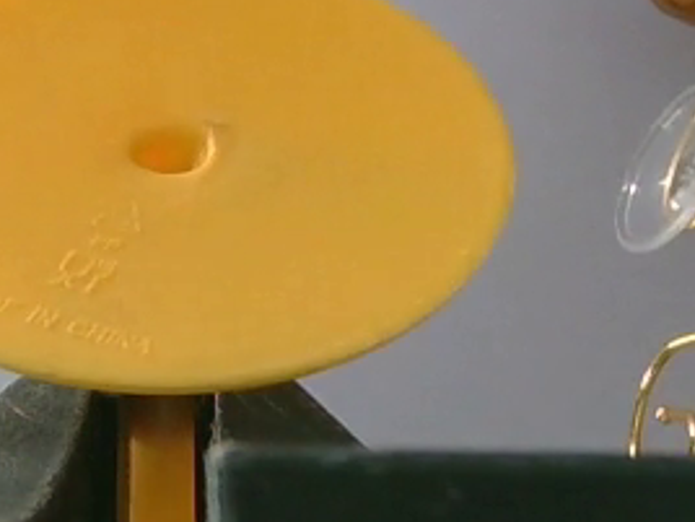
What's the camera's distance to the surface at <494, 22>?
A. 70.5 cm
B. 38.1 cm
A. 70.5 cm

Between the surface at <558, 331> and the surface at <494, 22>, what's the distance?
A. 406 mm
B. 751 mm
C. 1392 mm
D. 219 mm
D. 219 mm

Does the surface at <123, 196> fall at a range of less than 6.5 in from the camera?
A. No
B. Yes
B. Yes

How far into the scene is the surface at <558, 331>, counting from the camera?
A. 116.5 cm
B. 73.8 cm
B. 73.8 cm

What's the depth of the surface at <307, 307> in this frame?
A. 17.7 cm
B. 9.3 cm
B. 9.3 cm

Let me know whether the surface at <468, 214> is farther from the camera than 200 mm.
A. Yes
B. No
B. No

